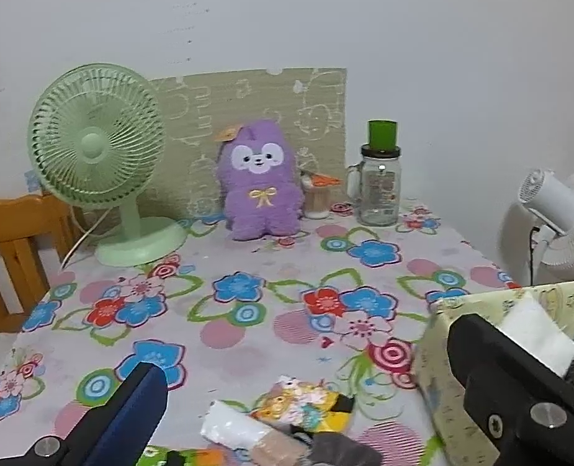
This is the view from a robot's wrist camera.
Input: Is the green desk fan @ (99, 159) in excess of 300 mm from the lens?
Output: Yep.
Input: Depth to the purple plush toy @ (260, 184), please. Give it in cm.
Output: 63.6 cm.
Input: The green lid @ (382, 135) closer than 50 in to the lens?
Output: Yep.
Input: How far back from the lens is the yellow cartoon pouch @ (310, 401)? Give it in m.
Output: 0.297 m.
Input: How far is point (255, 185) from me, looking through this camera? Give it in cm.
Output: 63.6 cm.
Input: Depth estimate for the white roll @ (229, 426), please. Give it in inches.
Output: 11.1 in.
